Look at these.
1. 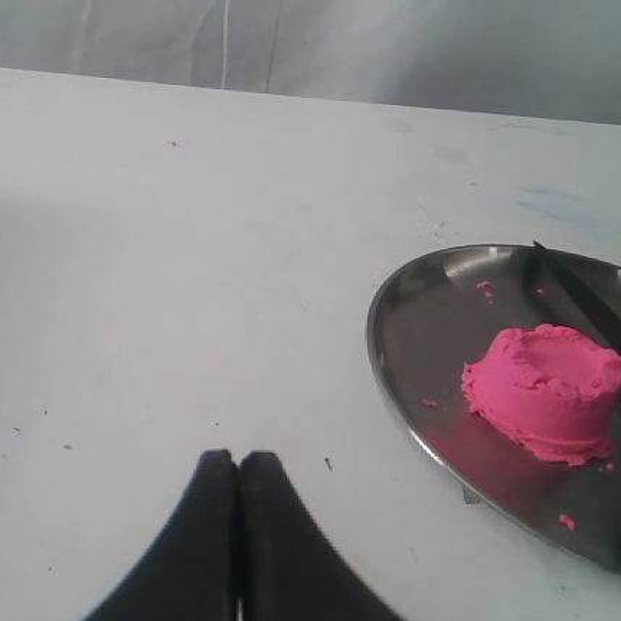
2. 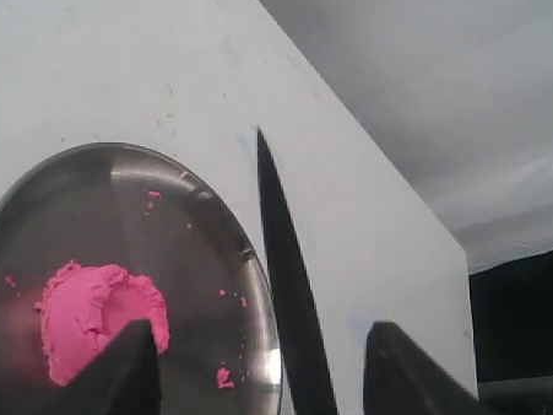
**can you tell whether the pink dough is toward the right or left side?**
Left

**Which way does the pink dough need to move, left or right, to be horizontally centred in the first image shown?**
Left

